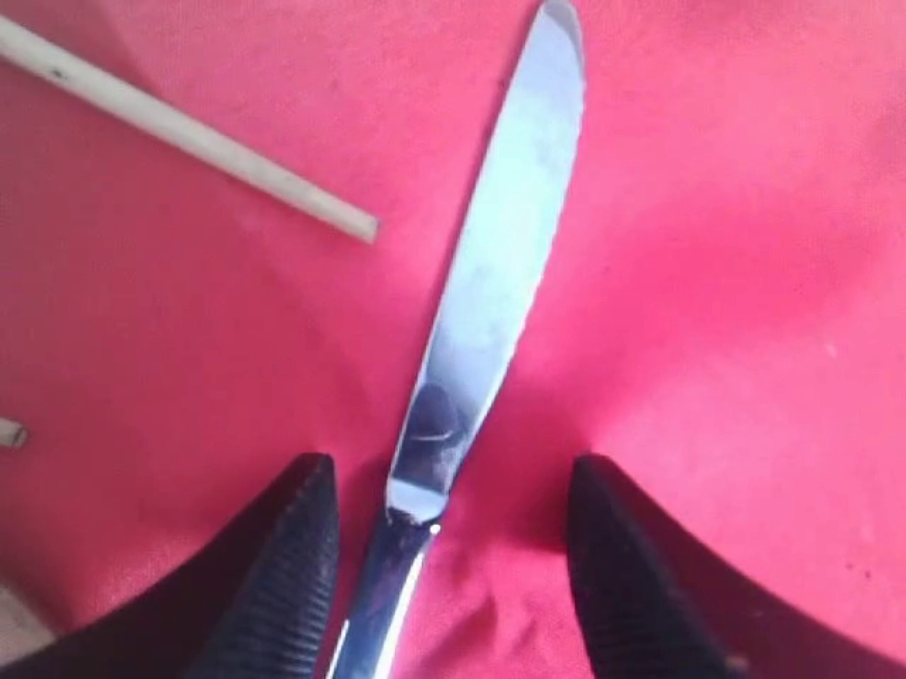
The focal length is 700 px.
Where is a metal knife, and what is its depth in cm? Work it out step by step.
Location: (524, 180)
Edge pixels: (431, 333), (510, 357)
Size in pixels = √((510 - 431)² + (357 - 333)²) = 83 px
Physical size ≈ 1.5 cm
Depth = focal length · physical size / size in pixels = 700 · 1.5 / 83 = 12.7 cm
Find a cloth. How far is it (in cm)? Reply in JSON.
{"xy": [196, 335], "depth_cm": 12.5}
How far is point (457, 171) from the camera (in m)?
0.131
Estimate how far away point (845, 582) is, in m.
0.125
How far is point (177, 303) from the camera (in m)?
0.126
